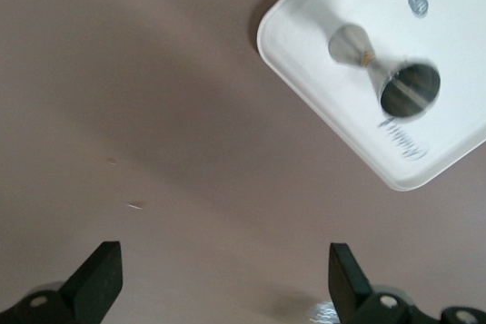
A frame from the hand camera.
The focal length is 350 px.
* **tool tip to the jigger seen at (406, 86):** 0.180 m
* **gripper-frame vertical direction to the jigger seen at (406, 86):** up
